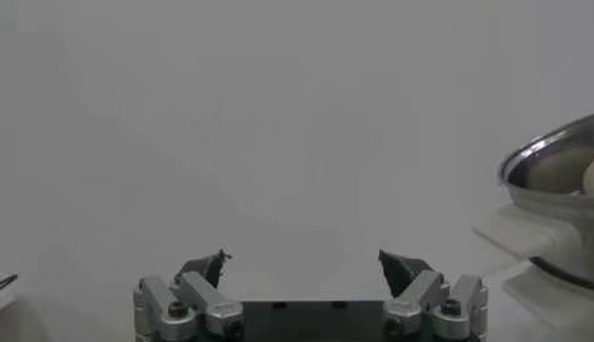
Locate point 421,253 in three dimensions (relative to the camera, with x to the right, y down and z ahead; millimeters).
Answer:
(190, 126, 643)

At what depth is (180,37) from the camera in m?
0.563

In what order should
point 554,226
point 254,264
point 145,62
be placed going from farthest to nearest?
point 254,264 > point 145,62 > point 554,226

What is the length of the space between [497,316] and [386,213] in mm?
199

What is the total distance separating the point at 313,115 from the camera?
1.947ft

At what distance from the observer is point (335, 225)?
0.624 m

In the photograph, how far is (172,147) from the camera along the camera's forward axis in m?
0.587

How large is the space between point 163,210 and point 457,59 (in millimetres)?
477

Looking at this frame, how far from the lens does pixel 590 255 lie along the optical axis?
0.988ft

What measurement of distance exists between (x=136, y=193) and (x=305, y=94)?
0.284 metres

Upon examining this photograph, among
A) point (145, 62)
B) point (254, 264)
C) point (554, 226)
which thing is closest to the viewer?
point (554, 226)

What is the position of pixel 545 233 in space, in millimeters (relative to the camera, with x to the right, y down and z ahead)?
(187, 47, 317)

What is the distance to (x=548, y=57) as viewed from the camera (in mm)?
603

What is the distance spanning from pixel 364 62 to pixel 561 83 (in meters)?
0.293

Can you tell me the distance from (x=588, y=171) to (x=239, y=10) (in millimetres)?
458

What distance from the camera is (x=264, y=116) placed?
1.932 feet

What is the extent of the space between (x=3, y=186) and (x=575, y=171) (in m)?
0.734

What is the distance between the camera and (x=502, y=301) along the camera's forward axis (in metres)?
0.590

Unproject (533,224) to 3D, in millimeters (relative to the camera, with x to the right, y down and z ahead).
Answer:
(187, 42, 334)

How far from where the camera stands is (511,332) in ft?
1.721

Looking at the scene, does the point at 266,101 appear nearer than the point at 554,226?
No

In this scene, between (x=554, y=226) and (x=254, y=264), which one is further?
(x=254, y=264)
